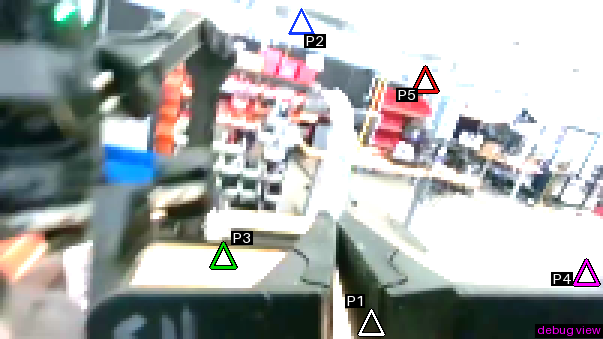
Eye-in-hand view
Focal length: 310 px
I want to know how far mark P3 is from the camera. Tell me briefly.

Mark P3 sits about 0.63m away.

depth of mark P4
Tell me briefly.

Roughly 3.35m from the viewpoint.

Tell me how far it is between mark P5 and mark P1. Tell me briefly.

~5.92m

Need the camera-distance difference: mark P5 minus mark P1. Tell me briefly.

Mark P5 sits 5.28m further back.

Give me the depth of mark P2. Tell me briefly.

I'd estimate 4.93m.

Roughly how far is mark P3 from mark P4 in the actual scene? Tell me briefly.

It comes to 4.39m.

